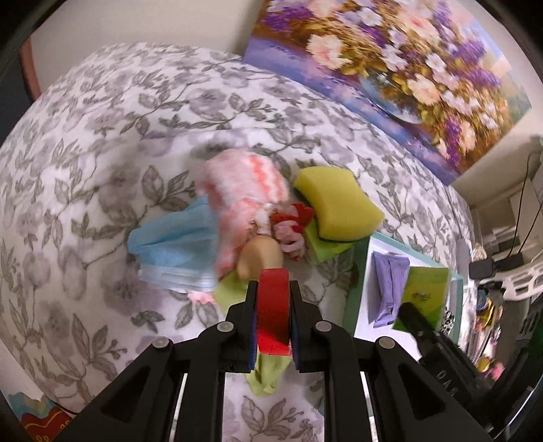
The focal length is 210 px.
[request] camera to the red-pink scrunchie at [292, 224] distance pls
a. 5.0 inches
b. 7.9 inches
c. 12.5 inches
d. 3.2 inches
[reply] b.
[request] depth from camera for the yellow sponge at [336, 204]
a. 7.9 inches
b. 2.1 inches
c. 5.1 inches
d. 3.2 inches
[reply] a.
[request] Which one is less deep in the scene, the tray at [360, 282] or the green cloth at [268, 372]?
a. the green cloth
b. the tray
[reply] a.
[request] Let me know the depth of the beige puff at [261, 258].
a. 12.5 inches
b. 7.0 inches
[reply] b.
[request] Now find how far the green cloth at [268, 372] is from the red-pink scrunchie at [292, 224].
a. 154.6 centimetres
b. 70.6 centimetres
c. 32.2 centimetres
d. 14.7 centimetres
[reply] d.
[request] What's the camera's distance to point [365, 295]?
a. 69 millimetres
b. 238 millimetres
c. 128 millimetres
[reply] b.
